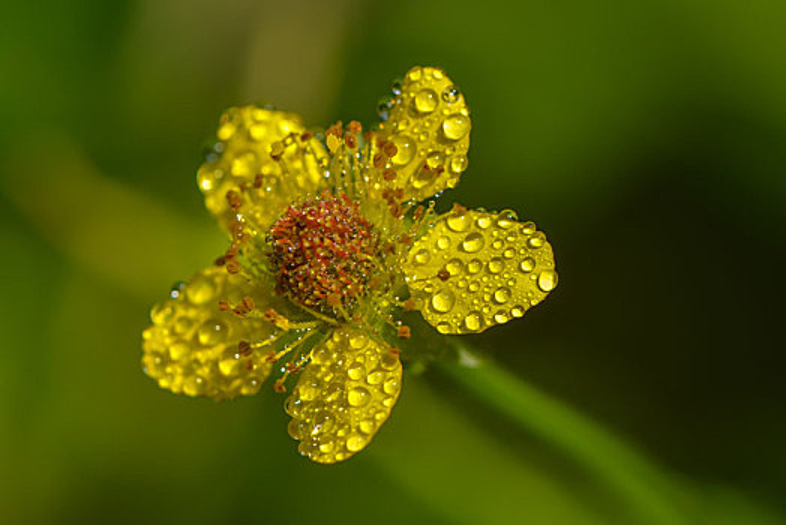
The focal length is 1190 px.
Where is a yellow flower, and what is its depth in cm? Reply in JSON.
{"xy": [341, 263], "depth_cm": 4.1}
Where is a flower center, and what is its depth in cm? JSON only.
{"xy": [323, 252], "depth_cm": 4.0}
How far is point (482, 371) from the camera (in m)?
0.043
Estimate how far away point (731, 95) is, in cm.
4.8
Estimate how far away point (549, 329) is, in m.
0.054
